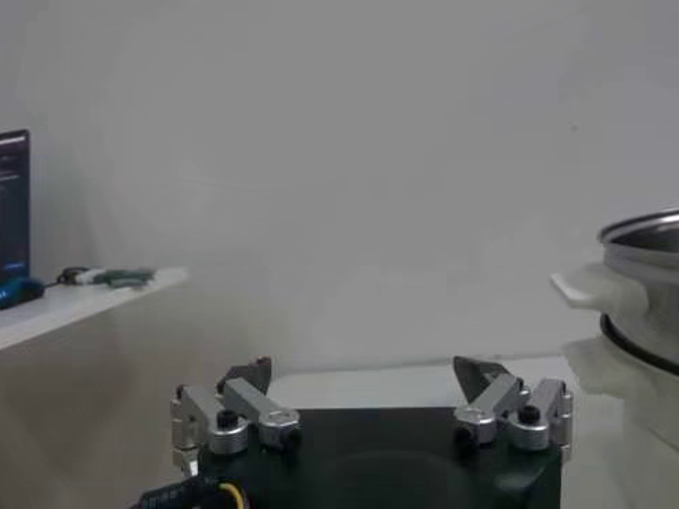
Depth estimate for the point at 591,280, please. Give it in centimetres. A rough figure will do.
The point at 591,280 sits about 31 centimetres away.
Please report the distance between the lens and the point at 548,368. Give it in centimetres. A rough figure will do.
That's 63 centimetres.
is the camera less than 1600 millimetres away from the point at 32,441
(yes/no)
yes
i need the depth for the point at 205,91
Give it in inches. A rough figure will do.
28 inches.
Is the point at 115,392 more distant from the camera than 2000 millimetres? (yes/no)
no
